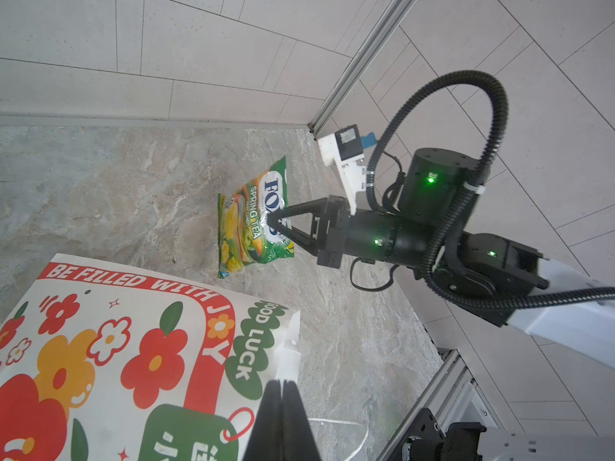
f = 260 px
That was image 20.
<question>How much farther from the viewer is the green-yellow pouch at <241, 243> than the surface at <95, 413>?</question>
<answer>Depth difference is 9.4 inches.</answer>
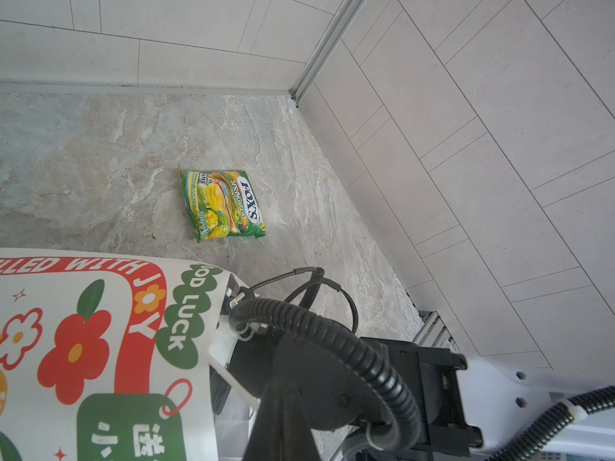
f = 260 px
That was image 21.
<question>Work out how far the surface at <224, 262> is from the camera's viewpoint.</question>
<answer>It's about 17.3 inches away.</answer>
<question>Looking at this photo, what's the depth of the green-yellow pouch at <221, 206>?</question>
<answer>The depth is 17.4 inches.</answer>
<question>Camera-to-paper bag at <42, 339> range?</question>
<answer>I'd estimate 5.4 inches.</answer>
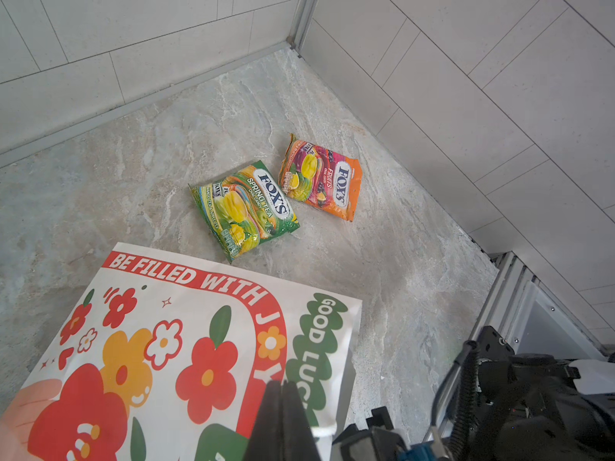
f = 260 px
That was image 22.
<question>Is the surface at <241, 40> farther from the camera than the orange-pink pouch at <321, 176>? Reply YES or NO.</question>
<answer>YES</answer>
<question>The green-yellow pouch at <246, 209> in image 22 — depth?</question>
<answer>16.1 inches or so.</answer>
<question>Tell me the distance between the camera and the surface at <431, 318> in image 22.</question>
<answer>The surface at <431, 318> in image 22 sits about 20.1 inches away.</answer>
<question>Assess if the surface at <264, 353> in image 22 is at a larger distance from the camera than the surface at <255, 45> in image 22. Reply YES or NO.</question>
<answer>NO</answer>
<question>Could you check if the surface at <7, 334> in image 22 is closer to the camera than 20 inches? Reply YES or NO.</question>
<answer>YES</answer>
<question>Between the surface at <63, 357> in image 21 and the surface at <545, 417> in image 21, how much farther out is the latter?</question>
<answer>1.3 inches.</answer>
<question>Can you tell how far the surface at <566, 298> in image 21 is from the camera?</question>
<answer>Close to 23.1 inches.</answer>
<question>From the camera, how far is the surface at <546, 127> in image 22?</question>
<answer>Approximately 20.8 inches.</answer>
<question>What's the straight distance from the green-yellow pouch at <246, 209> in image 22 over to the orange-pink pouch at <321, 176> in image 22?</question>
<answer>Best guess: 6.6 inches.</answer>
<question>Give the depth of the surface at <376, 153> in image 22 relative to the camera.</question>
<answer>Somewhere near 24.9 inches.</answer>
